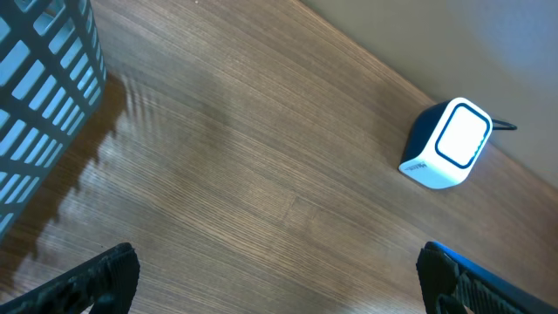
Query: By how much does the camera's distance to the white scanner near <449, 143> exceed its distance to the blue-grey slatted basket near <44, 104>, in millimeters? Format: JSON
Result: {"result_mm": 198}
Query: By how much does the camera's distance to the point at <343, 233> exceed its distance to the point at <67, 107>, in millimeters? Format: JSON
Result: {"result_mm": 159}
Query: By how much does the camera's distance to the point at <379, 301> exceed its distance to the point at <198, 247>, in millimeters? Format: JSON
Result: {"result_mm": 63}
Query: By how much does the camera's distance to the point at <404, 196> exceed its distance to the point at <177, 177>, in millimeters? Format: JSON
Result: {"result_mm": 103}
